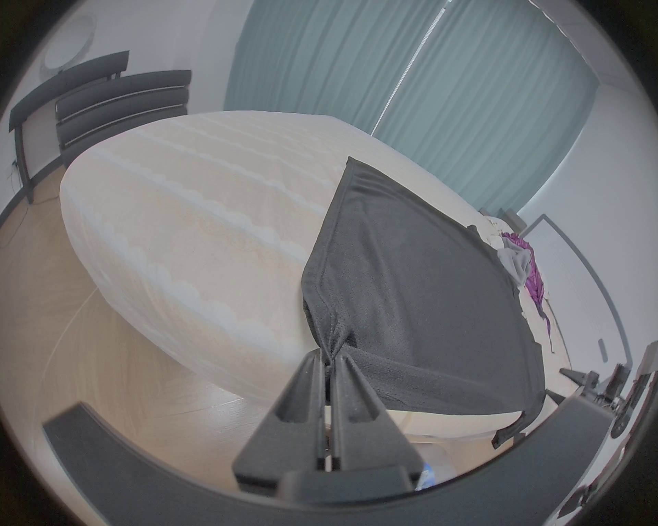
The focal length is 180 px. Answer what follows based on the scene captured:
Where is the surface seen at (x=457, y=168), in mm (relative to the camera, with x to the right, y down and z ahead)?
(1159, -856, 1278)

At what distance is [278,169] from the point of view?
23.1 centimetres

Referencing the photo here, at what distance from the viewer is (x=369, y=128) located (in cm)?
130.2

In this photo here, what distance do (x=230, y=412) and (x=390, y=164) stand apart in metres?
0.91

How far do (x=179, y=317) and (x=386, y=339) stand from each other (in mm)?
158

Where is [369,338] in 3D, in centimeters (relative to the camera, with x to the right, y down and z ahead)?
(3.1, 5.6, 12.6)

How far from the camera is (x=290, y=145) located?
0.32 meters

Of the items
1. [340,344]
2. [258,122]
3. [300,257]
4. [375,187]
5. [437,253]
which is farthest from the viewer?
[258,122]

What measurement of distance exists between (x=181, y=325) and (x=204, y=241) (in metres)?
0.07

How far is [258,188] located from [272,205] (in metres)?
0.03

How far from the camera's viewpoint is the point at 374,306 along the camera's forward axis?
14.7 centimetres

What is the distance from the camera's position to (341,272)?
156mm

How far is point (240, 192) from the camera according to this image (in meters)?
0.17

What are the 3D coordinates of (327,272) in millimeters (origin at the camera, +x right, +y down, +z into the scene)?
(-1, 8, 149)

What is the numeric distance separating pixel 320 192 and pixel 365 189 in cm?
9.4

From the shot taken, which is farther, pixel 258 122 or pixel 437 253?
pixel 258 122

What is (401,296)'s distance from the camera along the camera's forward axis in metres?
0.17

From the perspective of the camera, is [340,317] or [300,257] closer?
[340,317]

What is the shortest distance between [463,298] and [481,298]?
0.242ft

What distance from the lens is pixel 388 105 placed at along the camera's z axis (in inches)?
43.97

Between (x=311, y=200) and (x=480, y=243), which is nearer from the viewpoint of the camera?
(x=311, y=200)

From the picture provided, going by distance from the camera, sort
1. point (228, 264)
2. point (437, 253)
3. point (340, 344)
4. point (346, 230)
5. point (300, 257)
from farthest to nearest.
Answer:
point (437, 253) > point (346, 230) > point (300, 257) > point (228, 264) > point (340, 344)

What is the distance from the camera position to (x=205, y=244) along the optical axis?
122 mm
